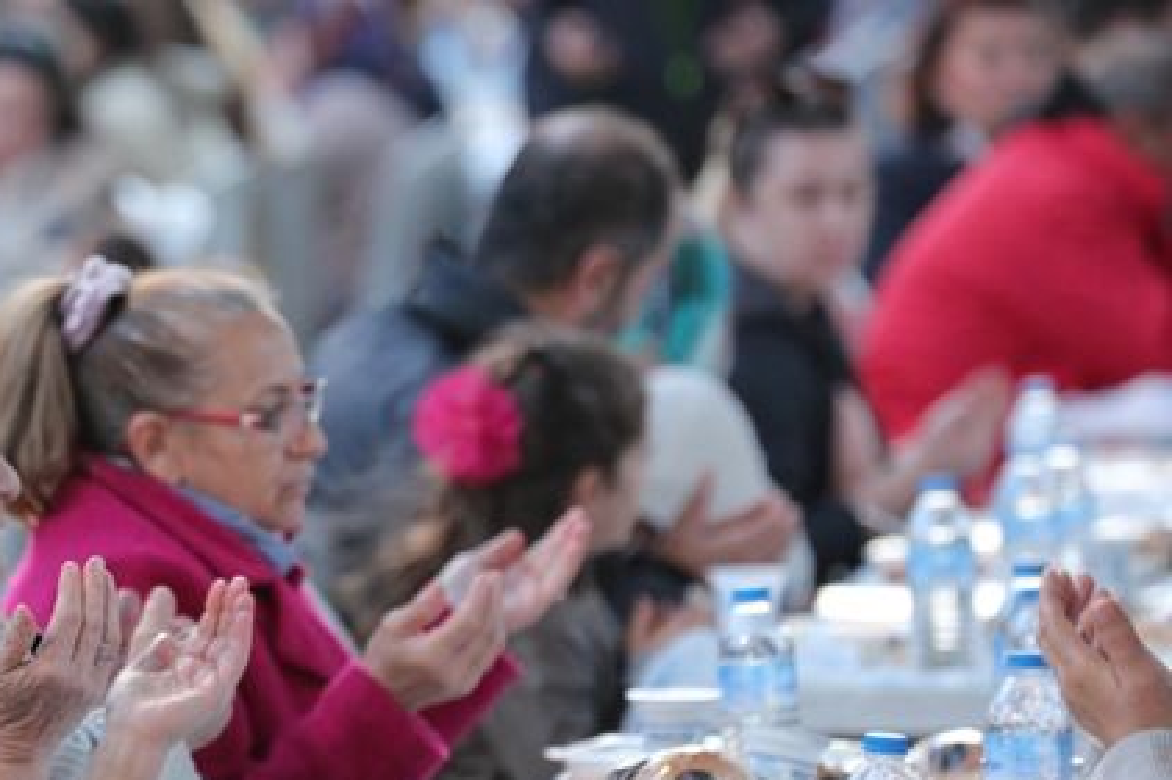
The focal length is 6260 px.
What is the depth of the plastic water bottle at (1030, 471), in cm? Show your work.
Edges: (1028, 378), (1030, 562)
Actual size ~ 36.5 cm
Apparent size = sqrt((1030 - 1028)**2 + (562 - 378)**2) = 184 px
Depth = focal length * actual size / apparent size = 6260 * 36.5 / 184 = 1241.8 cm
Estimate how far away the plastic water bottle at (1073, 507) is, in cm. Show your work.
Edges: (1066, 442), (1080, 572)
Actual size ~ 25.2 cm
Apparent size = sqrt((1080 - 1066)**2 + (572 - 442)**2) = 131 px
Depth = focal length * actual size / apparent size = 6260 * 25.2 / 131 = 1204.2 cm
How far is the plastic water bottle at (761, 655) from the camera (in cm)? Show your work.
Edges: (757, 586), (757, 723)
Actual size ~ 19.3 cm
Apparent size = 723 - 586 = 137 px
Depth = focal length * actual size / apparent size = 6260 * 19.3 / 137 = 881.9 cm
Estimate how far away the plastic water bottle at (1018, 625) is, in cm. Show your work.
Edges: (1011, 566), (1002, 673)
Actual size ~ 15.3 cm
Apparent size = sqrt((1011 - 1002)**2 + (673 - 566)**2) = 107 px
Depth = focal length * actual size / apparent size = 6260 * 15.3 / 107 = 895.1 cm
